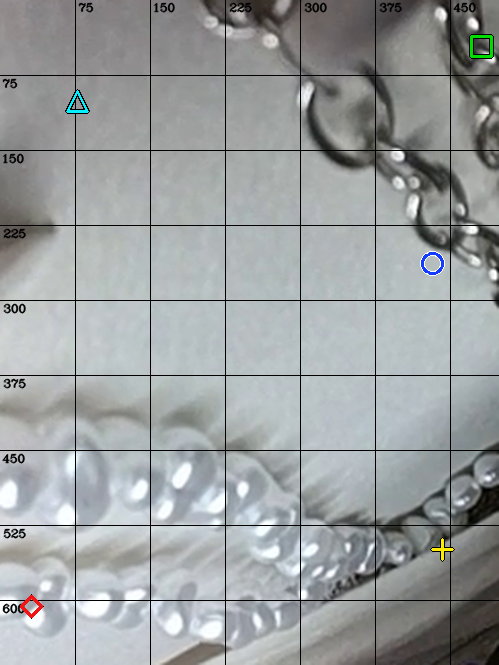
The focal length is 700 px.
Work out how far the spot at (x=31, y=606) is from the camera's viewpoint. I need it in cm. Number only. 7.6
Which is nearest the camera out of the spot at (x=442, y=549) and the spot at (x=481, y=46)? spot at (x=481, y=46)
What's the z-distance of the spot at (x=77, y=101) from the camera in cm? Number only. 4.2
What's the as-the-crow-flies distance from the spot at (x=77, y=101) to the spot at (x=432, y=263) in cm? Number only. 3.7
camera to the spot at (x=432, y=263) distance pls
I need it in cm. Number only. 6.5
